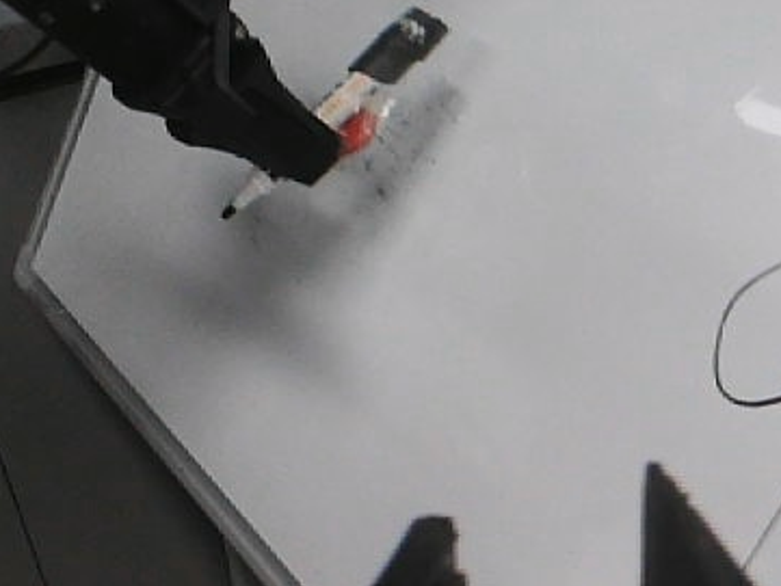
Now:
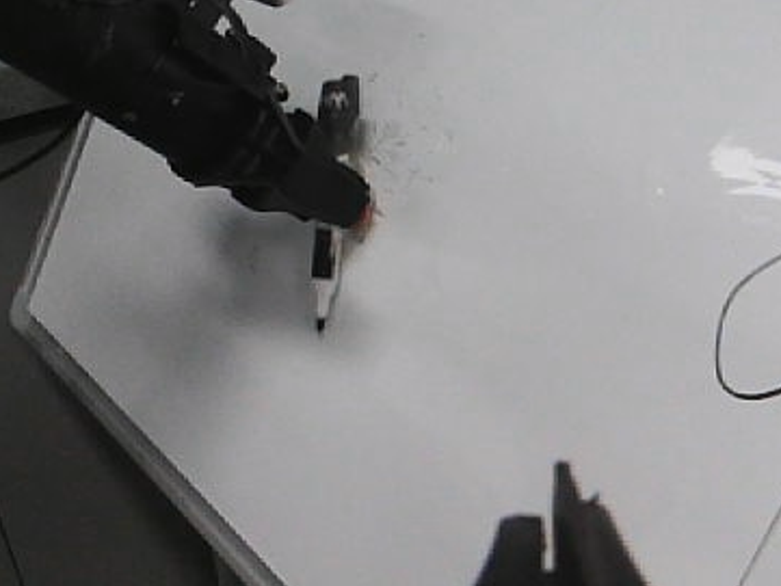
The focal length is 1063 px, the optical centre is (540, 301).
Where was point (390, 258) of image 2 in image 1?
[392, 239]
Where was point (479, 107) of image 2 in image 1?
[485, 89]
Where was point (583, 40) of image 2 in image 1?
[593, 25]
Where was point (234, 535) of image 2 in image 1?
[232, 507]
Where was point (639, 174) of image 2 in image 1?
[645, 168]
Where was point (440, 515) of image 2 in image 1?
[435, 501]
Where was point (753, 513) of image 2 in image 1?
[748, 520]
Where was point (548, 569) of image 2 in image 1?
on the gripper
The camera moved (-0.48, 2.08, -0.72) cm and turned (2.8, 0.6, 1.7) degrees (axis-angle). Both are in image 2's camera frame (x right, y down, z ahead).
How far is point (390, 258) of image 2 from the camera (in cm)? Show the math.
Match in image 1: (392, 239)
Lens distortion: small
With the camera's turn undone = (392, 239) rotated by (-2.8, -0.6, -1.7) degrees = (380, 296)
Parallax in y = 296 - 258 = 38 px
Pixels from centre = 296 - 301 = -5 px
Depth = (focal length * move down - pixels from centre * move ahead) / parallax = (1063 * 2.08 - (-5) * (-0.72)) / 38 = (2211.04 - 3.6) / 38 = 2207.44 / 38 = 58.1 cm
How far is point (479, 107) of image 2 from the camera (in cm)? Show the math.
Match in image 1: (485, 89)
Lens distortion: small
With the camera's turn undone = (485, 89) rotated by (-2.8, -0.6, -1.7) degrees = (469, 144)
Parallax in y = 144 - 107 = 37 px
Pixels from centre = 144 - 301 = -157 px
Depth = (focal length * move down - pixels from centre * move ahead) / parallax = (1063 * 2.08 - (-157) * (-0.72)) / 37 = (2211.04 - 113.04) / 37 = 2098 / 37 = 56.7 cm
